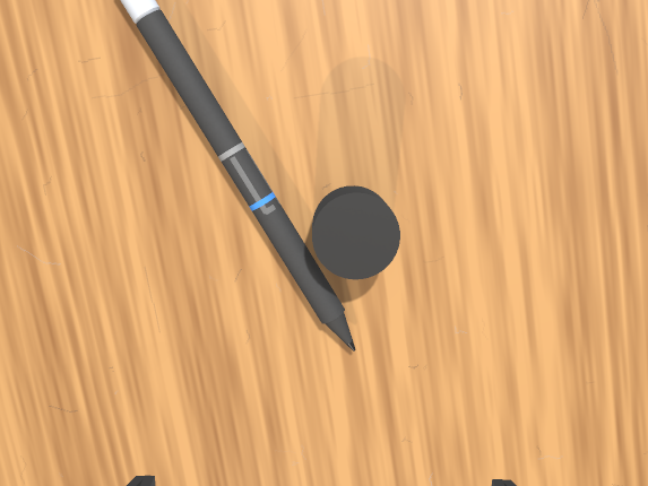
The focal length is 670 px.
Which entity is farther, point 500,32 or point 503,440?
point 503,440

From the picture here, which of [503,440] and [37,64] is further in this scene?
[503,440]

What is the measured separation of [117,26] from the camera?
0.219 metres

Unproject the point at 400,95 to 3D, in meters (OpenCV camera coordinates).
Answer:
(0.026, -0.049, 0.225)

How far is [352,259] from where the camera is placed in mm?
212

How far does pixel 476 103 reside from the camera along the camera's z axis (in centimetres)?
22.6

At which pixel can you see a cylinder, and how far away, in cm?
[355, 233], 21.1 cm

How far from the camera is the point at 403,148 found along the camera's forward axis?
228 millimetres

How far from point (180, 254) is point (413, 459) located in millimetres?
113

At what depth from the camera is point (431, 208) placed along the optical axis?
232 millimetres

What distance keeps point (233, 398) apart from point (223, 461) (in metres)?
0.025

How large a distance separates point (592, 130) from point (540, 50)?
0.032m

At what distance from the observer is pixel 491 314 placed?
0.785ft

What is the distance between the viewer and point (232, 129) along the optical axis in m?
0.219

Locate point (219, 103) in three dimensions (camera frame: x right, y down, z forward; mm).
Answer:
(-35, -47, 224)

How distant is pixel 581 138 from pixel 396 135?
6.3cm

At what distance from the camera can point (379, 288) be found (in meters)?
0.237

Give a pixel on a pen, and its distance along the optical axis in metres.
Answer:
(231, 150), 0.218 metres
